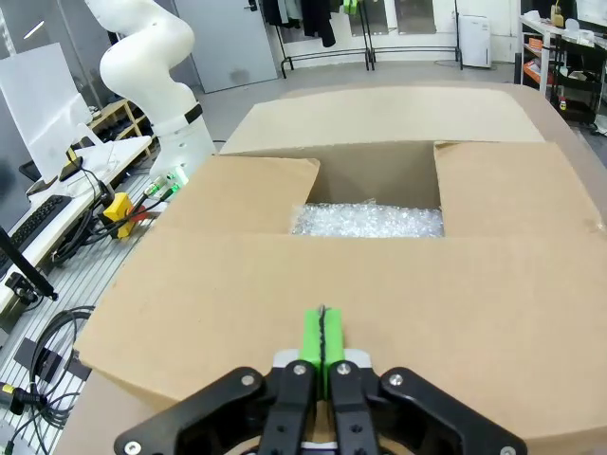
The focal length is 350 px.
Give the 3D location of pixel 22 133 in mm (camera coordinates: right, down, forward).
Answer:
(-637, -243, 596)

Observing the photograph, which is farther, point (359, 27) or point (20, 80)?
point (359, 27)

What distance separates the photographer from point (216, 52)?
330.2cm

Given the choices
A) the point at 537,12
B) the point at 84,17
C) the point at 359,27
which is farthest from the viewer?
the point at 359,27

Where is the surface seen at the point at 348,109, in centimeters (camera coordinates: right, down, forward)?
(5.4, -13.1, 33.4)

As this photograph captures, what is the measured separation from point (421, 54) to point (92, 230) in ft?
11.646

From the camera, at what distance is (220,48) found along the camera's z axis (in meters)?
3.275

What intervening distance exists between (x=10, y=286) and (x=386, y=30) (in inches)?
146.41

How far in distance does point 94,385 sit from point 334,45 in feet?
12.366

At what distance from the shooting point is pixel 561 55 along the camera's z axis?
1.471m

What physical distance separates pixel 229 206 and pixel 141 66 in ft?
1.391

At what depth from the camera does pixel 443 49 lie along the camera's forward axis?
2992 millimetres

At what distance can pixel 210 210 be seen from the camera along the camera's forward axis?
0.263 meters

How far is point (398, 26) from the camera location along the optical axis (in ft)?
9.852

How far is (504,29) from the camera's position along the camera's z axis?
259.9cm

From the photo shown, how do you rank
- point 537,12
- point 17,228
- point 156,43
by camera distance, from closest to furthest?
point 156,43
point 17,228
point 537,12

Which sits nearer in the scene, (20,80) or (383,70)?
(20,80)

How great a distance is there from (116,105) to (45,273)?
6.659 ft

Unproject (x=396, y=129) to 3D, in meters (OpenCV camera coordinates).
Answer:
(0.089, -0.095, 0.283)

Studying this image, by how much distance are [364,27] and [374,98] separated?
3440 mm

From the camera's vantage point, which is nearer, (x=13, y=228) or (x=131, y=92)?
(x=131, y=92)

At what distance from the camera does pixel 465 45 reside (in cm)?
271.0

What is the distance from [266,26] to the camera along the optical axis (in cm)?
326.1
